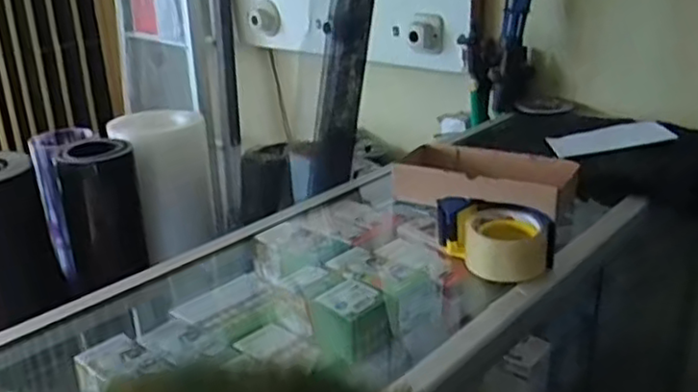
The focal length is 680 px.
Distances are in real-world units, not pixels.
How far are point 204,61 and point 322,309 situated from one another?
157.6 cm

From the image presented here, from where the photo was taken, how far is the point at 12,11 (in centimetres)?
256.4

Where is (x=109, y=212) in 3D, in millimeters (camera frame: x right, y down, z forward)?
(-566, 40, 1612)

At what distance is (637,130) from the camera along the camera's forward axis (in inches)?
48.41

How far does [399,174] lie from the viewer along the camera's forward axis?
1017 mm

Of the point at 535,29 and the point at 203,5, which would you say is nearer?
the point at 535,29

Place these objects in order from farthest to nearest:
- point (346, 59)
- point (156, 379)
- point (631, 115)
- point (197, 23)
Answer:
point (197, 23), point (631, 115), point (346, 59), point (156, 379)

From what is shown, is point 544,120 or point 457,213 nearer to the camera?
point 457,213

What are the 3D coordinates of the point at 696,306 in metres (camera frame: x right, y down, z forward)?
(0.699, 0.223, 1.373)

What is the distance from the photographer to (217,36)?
2198mm

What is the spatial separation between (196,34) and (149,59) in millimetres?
321

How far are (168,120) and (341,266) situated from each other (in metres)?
1.145

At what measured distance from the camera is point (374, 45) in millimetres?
1833

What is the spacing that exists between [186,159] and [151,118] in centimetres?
14.0

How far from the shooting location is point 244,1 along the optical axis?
215.3cm

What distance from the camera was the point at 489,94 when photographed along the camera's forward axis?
5.282 ft

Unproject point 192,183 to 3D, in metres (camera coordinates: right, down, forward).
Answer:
(-0.427, -0.035, 1.868)

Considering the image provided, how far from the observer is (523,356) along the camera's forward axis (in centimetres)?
86.9

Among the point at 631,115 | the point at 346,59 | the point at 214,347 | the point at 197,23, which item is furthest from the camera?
the point at 197,23

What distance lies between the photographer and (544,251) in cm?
78.4

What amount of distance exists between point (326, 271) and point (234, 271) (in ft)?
0.565

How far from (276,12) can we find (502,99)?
831mm
